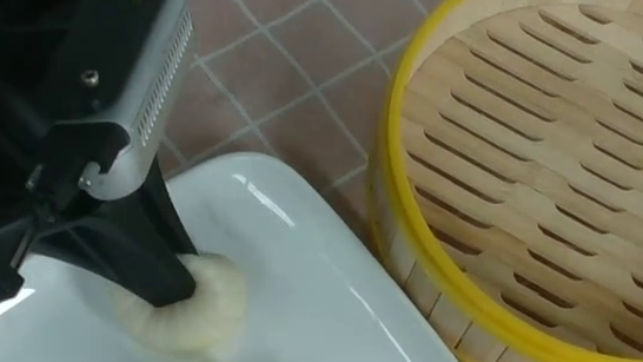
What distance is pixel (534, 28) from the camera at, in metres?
0.565 metres.

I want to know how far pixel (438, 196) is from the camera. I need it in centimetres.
51.2 centimetres.

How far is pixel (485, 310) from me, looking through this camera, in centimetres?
44.5 centimetres.

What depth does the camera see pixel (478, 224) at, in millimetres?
510 millimetres.

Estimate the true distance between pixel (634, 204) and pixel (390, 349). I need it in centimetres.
14.2 centimetres.

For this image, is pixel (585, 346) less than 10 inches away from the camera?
No.

